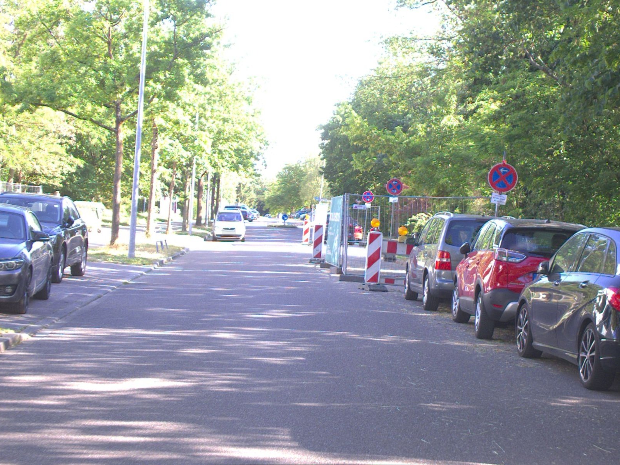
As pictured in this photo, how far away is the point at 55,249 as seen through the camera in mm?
19400

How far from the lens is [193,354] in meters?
14.0

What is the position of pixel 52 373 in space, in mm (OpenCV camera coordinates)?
(-2381, 1296, 12266)

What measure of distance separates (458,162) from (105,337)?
71.7 ft

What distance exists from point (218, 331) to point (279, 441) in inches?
300

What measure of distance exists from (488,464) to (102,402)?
11.6 ft

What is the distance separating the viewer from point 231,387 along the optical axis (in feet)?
37.9

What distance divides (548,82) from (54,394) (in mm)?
21681

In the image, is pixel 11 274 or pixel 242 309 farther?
pixel 242 309

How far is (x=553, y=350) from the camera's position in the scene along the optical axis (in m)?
14.5

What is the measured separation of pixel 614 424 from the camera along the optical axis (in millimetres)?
10391

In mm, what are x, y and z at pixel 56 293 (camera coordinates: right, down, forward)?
(-3884, 935, 20364)

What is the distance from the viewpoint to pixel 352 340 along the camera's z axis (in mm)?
15857

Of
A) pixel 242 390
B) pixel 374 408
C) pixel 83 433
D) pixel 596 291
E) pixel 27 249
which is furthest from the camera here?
pixel 27 249

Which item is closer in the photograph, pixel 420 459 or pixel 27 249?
pixel 420 459

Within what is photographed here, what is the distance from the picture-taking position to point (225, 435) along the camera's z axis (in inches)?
360

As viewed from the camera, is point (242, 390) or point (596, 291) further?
point (596, 291)

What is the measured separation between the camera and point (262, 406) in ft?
34.4

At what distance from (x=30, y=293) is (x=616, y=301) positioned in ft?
27.7

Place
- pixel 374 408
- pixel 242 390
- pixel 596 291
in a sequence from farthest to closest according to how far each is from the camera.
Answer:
1. pixel 596 291
2. pixel 242 390
3. pixel 374 408

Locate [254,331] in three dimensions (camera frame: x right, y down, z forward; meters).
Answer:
(-0.71, 1.24, 16.77)

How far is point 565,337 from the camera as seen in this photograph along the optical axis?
1379cm

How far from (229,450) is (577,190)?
64.3 ft
